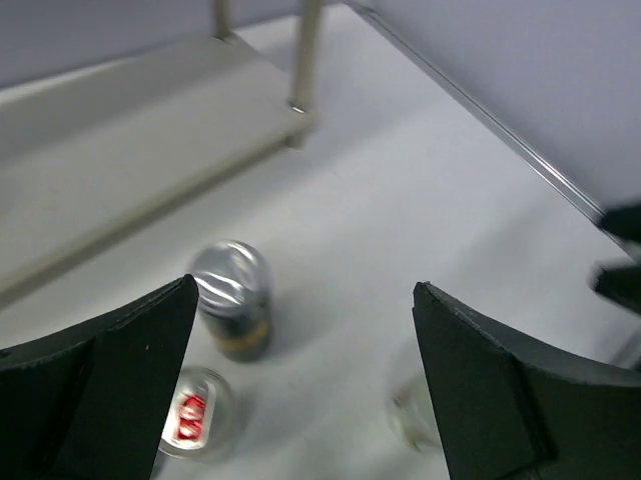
Right now, the silver can at pixel (201, 425) is 134 millimeters from the gripper tips.
